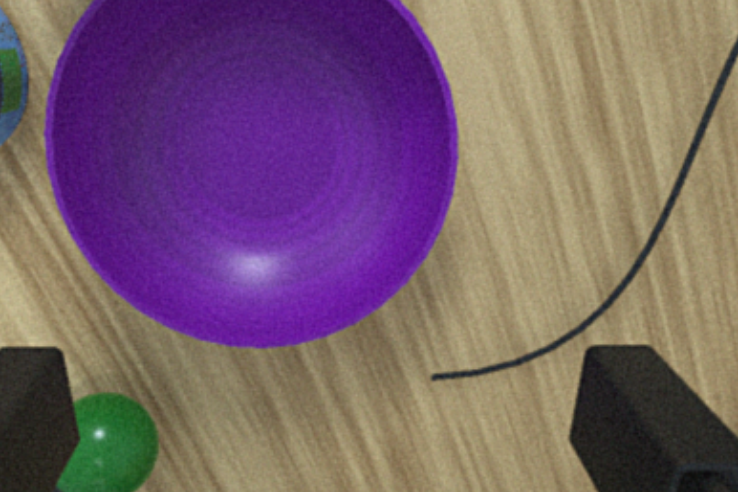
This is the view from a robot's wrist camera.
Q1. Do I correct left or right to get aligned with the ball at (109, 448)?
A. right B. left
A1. B.

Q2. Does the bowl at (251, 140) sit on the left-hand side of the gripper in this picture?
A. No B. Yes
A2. B.

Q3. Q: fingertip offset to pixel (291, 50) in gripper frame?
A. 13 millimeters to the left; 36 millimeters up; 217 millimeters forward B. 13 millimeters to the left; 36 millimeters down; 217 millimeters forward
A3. A.

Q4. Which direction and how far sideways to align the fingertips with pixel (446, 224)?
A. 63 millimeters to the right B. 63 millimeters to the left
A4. A.

